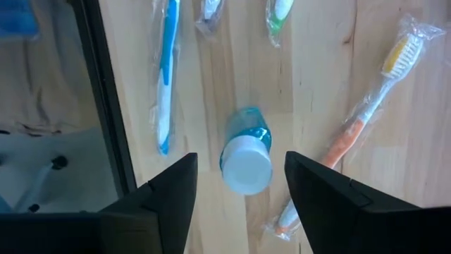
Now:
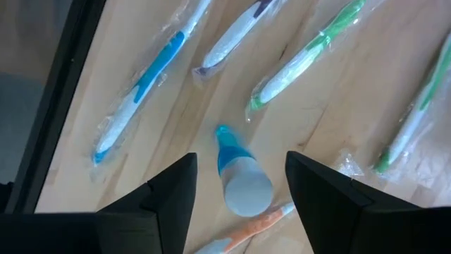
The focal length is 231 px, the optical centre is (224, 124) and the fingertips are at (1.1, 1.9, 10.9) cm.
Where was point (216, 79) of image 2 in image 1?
[225, 21]
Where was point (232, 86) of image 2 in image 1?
[244, 19]
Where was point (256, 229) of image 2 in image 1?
[341, 150]
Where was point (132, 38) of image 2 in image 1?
[135, 28]
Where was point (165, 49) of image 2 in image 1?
[166, 20]
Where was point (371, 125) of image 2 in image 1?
out of view
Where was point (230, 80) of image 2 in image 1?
[239, 15]
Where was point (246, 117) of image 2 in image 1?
[274, 43]
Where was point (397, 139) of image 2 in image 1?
out of view
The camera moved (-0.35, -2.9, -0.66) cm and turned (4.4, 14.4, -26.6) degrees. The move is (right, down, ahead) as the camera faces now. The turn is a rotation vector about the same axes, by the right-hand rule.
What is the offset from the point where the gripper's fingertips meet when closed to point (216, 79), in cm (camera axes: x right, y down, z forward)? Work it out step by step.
In image 1: (225, 21)
Lens distortion: small
Without the rotation = (225, 21) rotated by (-4.4, -14.4, 26.6) degrees = (210, 38)
Disparity in y = 38 - 79 = -41 px
Pixels from centre = 38 - 124 = -86 px
Depth = (focal length * move down - pixels from centre * move ahead) / disparity = (231 * (-2.9) - (-86) * (-0.66)) / (-41) = (-669.9 - 56.76) / (-41) = -726.66 / (-41) = 17.7 cm
Right of the camera = (x - centre x) * depth / focal length = (216 - 224) * 17.7 / 231 = -0.6 cm
Down from the camera = (y - centre y) * depth / focal length = (79 - 124) * 17.7 / 231 = -3.4 cm
From the fingertips = (right, down, depth) - fingertips = (-0.6, -3.4, 17.7) - (1.1, 1.9, 10.9) = (-1.7, -5.3, 6.8) cm
Is that point where the fingertips would close? no
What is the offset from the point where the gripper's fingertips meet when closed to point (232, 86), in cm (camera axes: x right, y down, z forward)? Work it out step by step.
In image 1: (244, 19)
Lens distortion: small
Without the rotation = (244, 19) rotated by (-4.4, -14.4, 26.6) degrees = (227, 47)
Disparity in y = 47 - 86 = -39 px
Pixels from centre = 47 - 124 = -77 px
Depth = (focal length * move down - pixels from centre * move ahead) / disparity = (231 * (-2.9) - (-77) * (-0.66)) / (-39) = (-669.9 - 50.82) / (-39) = -720.72 / (-39) = 18.5 cm
Right of the camera = (x - centre x) * depth / focal length = (232 - 224) * 18.5 / 231 = 0.6 cm
Down from the camera = (y - centre y) * depth / focal length = (86 - 124) * 18.5 / 231 = -3.0 cm
From the fingertips = (right, down, depth) - fingertips = (0.6, -3.0, 18.5) - (1.1, 1.9, 10.9) = (-0.5, -4.9, 7.6) cm
Is that point where the fingertips would close? no
